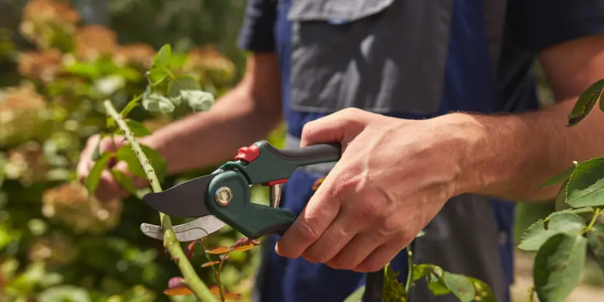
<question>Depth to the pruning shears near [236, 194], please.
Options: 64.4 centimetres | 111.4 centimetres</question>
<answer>64.4 centimetres</answer>
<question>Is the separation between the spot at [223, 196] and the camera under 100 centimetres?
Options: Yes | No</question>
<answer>Yes</answer>
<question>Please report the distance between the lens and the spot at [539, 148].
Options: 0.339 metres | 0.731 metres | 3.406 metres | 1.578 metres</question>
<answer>0.731 metres</answer>
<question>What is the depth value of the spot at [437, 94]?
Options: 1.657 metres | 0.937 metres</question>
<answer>0.937 metres</answer>
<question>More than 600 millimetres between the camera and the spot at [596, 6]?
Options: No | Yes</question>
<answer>Yes</answer>
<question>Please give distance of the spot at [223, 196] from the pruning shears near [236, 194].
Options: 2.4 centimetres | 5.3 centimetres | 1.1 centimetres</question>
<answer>1.1 centimetres</answer>
